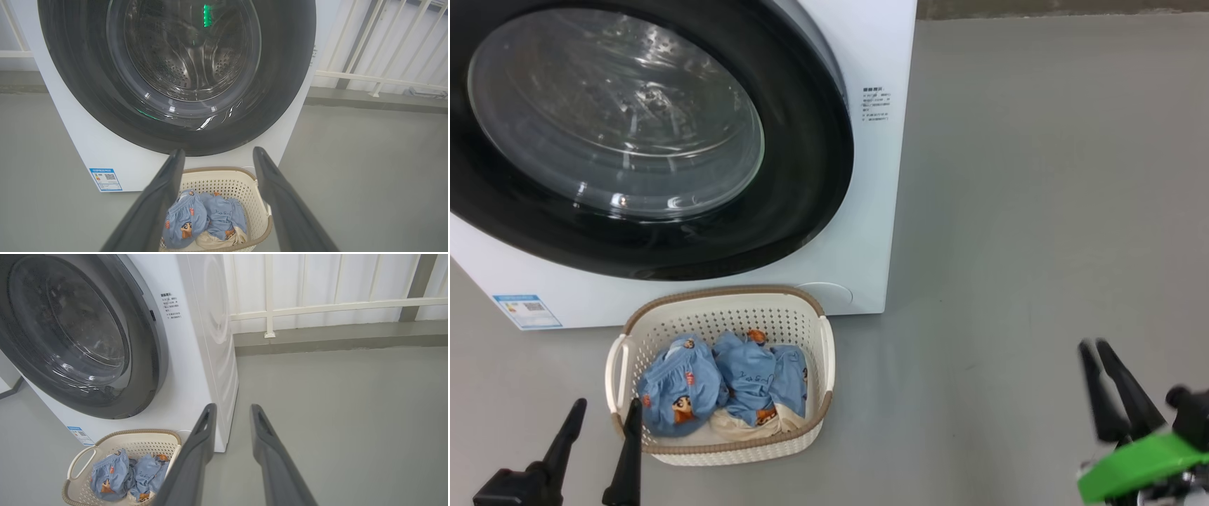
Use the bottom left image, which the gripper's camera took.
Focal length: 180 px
dist the white railing at (323, 306) to the spot at pixel (122, 258):
108.2 cm
the white railing at (323, 306) depth value:
104.5 cm
dist the spot at pixel (127, 330) to the spot at pixel (208, 275):
23.5 cm
true distance the spot at pixel (324, 312) to the spot at pixel (342, 398):
70.5 cm
the spot at pixel (122, 258) camera distance:
30.3 cm
